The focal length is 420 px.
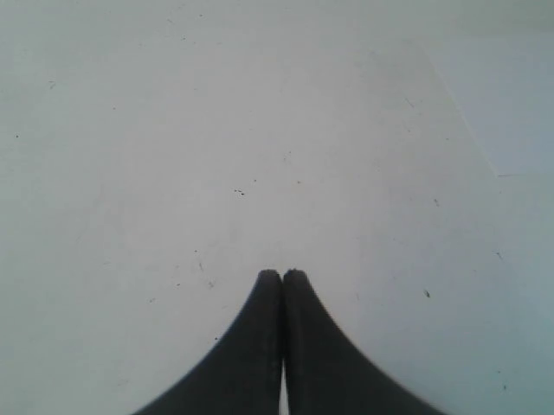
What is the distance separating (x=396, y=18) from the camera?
0.492 m

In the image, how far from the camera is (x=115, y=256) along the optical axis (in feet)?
0.852

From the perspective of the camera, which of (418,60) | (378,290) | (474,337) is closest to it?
(474,337)

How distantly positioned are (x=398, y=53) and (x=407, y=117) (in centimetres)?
11.0

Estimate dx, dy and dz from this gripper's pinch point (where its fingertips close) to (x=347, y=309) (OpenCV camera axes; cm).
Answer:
(3.7, 3.4, 11.3)

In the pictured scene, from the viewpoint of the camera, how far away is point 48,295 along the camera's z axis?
242 mm

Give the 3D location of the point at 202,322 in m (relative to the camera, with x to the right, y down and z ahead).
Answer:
(-0.039, 0.072, 0.228)

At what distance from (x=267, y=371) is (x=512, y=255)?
23.3cm

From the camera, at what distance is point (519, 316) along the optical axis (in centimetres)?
22.7

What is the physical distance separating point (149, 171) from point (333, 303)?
0.166m

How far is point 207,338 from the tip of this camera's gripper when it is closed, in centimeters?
11.8

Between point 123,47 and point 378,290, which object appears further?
point 123,47

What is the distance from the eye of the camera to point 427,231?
10.61 inches

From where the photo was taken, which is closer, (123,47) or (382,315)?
(382,315)

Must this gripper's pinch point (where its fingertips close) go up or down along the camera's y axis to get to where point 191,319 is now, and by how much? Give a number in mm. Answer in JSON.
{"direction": "down", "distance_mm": 39}

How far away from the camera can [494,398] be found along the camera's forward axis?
7.80 inches

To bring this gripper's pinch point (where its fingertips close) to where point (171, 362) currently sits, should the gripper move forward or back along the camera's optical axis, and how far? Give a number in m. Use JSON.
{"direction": "forward", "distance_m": 0.094}

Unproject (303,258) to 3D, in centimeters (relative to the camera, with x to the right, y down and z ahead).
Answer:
(1.6, 4.2, 25.6)

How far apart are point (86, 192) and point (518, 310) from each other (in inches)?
10.91

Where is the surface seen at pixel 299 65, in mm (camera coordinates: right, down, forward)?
(23, -121, 419)

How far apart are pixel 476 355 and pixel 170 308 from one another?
0.159m

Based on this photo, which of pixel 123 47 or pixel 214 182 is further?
pixel 123 47

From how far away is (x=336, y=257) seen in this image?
0.841 ft

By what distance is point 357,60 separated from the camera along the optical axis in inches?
16.71

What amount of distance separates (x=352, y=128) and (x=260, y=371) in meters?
0.294

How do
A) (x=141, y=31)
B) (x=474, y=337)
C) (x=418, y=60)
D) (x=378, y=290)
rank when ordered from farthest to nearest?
(x=141, y=31), (x=418, y=60), (x=378, y=290), (x=474, y=337)

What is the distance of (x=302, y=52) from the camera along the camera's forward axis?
1.440 feet
